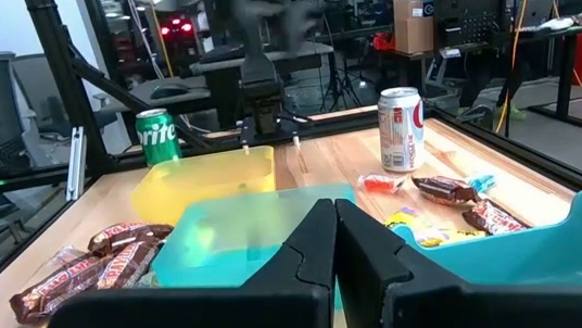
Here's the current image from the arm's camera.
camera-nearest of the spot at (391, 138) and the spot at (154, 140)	The spot at (391, 138).
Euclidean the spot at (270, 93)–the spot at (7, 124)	1.681m.
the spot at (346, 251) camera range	0.084m.
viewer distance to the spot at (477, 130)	0.623m.
